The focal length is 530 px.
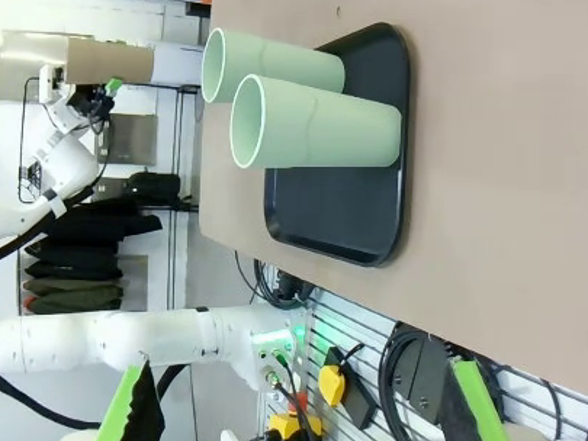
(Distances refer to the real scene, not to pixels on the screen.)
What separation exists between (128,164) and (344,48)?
3848mm

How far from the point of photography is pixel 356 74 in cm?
59.9

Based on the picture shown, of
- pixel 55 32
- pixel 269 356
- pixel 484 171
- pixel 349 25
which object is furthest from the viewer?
pixel 55 32

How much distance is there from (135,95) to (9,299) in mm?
2010

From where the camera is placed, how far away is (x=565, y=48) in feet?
1.12

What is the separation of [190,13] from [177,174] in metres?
1.35

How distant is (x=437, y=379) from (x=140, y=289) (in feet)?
13.01

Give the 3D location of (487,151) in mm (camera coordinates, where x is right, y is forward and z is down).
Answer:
(162, 420, -58)

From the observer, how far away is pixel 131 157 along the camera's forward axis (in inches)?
164.75

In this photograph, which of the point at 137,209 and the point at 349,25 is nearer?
the point at 349,25

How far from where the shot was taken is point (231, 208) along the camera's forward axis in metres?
0.99

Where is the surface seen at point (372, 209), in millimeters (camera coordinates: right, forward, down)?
(86, 570, -12)

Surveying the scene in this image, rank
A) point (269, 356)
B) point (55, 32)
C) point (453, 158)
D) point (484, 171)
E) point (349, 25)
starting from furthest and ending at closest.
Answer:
1. point (55, 32)
2. point (269, 356)
3. point (349, 25)
4. point (453, 158)
5. point (484, 171)

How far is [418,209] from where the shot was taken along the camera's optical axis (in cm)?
50.0

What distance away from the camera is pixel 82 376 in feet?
13.40

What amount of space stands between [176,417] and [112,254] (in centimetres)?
160.9

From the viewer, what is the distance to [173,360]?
0.97m

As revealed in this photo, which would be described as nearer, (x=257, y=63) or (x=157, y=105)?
(x=257, y=63)

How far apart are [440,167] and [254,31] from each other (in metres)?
0.56

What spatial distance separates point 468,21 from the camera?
43.5 centimetres

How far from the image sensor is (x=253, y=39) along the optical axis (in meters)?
0.57

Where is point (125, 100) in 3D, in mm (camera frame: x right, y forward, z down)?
(-1386, 4119, -992)

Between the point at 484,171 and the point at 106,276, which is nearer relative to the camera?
the point at 484,171
